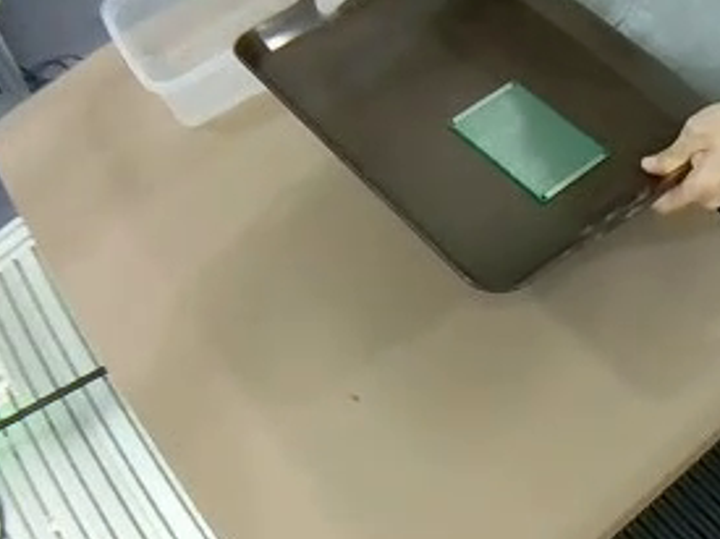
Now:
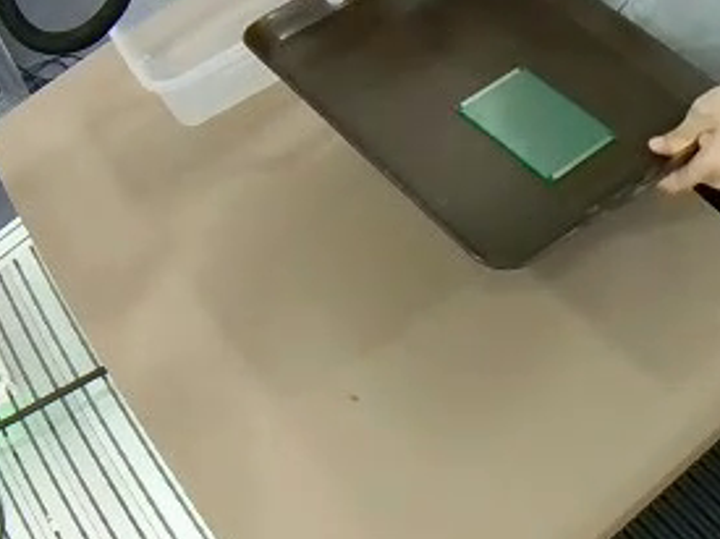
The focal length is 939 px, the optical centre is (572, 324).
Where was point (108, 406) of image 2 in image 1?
[109, 407]
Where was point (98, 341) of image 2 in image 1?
[98, 341]
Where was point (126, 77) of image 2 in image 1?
[128, 77]
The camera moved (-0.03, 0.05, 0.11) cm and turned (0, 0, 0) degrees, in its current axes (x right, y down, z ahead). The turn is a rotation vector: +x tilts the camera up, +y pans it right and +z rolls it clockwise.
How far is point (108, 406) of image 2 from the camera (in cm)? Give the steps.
Same point in image 1: (109, 407)
Lens distortion: too large to triangulate
Depth by eye ≈ 100.8 cm
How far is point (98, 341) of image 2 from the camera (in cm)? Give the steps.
Same point in image 1: (98, 341)
Lens distortion: too large to triangulate
Depth by eye ≈ 90.0 cm
